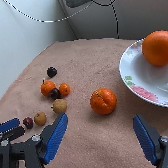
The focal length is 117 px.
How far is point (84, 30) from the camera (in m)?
0.537
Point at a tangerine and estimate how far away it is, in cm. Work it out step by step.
Pixel: (103, 101)
Edge pixels: (89, 100), (116, 102)
Span in the image = √((116 - 89)² + (102 - 100)²) = 27 px
Actual span ≈ 4.0 cm
Depth = focal length × actual span / span in the image = 117 × 4.0 / 27 = 17.3 cm
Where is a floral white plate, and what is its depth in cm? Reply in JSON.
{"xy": [138, 86], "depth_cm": 17.0}
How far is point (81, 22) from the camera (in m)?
0.504
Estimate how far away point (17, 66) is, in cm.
36.7
